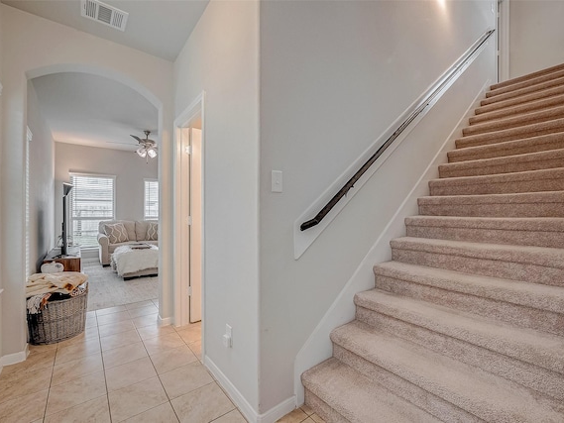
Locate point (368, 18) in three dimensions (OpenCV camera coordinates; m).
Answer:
(0.65, -1.47, 2.10)

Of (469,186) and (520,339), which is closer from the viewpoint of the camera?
(520,339)

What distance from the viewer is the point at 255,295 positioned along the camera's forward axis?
154 cm

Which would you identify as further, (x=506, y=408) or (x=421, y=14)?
(x=421, y=14)

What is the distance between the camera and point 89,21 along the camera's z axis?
229 cm

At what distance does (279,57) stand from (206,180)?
1025mm

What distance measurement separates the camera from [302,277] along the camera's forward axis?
66.5 inches

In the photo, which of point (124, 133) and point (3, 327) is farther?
point (124, 133)

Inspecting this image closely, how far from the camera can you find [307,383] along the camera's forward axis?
1.63m

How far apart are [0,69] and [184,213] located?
1796mm

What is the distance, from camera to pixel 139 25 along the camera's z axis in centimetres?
235

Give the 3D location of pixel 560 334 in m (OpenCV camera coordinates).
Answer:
(1.32, 0.58, 1.34)

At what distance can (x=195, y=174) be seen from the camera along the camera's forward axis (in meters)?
2.92

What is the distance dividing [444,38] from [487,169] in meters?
1.61

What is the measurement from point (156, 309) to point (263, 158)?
2785 mm

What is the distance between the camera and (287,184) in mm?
1622

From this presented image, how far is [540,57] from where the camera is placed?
184 inches

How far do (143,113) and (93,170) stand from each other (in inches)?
127

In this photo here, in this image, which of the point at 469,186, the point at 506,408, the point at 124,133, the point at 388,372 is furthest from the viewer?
the point at 124,133

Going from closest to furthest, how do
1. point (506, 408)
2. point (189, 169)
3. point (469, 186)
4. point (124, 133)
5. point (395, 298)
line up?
point (506, 408), point (395, 298), point (469, 186), point (189, 169), point (124, 133)

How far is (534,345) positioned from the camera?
1.25 metres

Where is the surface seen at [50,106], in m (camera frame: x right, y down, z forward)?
(-3.64, -1.64, 4.15)

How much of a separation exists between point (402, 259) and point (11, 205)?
3.15 m
